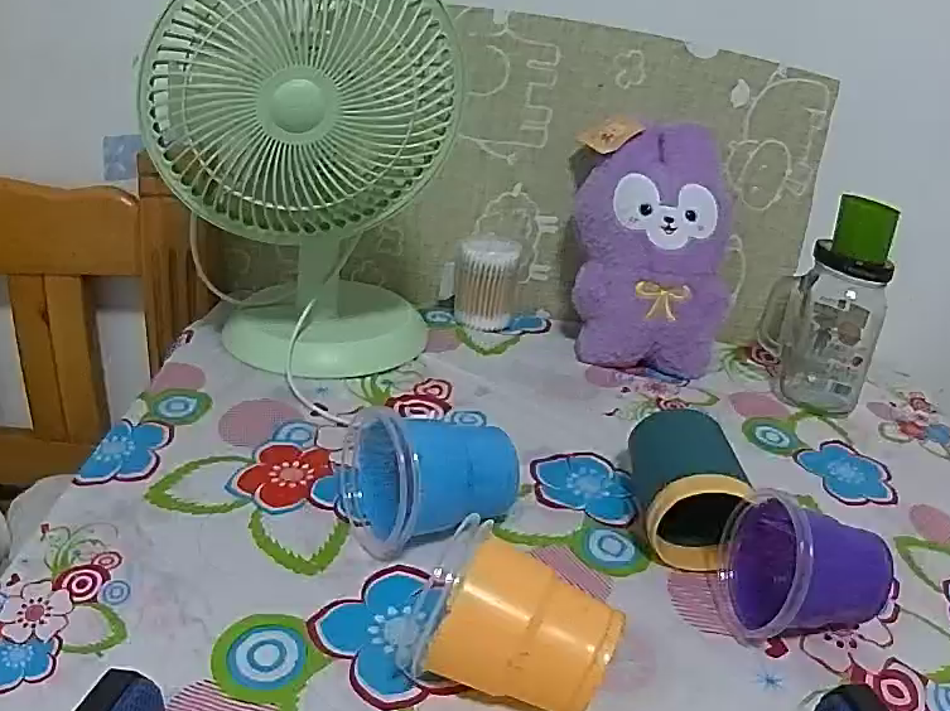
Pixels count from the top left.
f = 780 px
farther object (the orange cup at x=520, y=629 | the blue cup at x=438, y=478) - the blue cup
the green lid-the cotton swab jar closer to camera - the green lid
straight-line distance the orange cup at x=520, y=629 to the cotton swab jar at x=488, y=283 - 43.3 centimeters
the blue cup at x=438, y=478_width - 6.6 centimeters
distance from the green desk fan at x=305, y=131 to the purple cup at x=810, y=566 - 38.7 centimeters
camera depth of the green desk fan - 44.9 centimeters
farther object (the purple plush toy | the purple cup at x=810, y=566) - the purple plush toy
